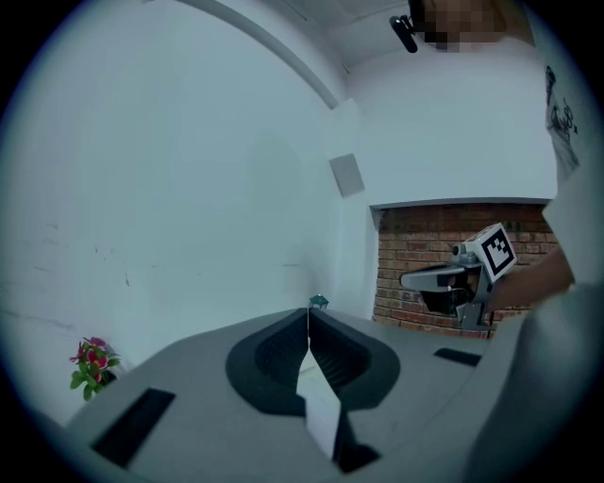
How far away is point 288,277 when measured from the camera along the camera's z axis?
1.721 ft

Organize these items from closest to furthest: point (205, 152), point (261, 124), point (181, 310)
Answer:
point (181, 310) → point (205, 152) → point (261, 124)

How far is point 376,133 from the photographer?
74.5 centimetres

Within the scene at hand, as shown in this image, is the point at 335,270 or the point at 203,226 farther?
the point at 335,270

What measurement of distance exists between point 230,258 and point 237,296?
0.116 metres

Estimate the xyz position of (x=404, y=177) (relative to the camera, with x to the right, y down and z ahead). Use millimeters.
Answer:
(546, -343, 644)

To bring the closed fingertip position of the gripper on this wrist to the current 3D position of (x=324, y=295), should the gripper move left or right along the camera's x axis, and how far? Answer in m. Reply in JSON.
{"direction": "right", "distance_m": 0.094}

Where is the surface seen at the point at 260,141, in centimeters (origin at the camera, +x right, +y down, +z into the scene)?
(-15.4, -34.7, 42.3)

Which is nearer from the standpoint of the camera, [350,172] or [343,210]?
[350,172]

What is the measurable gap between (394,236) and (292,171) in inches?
28.18

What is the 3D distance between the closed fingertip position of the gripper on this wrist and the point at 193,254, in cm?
33.6

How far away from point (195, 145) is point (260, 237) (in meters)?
0.325

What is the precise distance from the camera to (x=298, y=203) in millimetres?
567

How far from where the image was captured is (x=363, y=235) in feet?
2.403

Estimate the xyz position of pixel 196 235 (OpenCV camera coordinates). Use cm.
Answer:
(-26.5, -1.3, 30.2)

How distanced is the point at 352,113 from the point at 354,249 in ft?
2.756

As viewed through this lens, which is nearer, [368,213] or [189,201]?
[189,201]

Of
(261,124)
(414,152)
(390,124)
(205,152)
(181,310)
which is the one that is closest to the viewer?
(181,310)

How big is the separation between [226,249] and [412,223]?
95.3cm

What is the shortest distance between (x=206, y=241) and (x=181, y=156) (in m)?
0.229

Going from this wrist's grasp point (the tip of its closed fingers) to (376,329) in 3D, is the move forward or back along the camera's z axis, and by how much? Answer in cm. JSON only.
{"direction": "back", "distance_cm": 3.8}

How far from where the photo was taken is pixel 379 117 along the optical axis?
729 millimetres

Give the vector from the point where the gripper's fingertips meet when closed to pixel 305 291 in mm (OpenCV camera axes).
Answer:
(-3, 169, 481)

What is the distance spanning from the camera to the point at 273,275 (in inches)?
18.68

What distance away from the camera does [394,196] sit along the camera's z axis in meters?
0.680

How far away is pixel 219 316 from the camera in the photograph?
332mm

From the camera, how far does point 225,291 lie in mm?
351
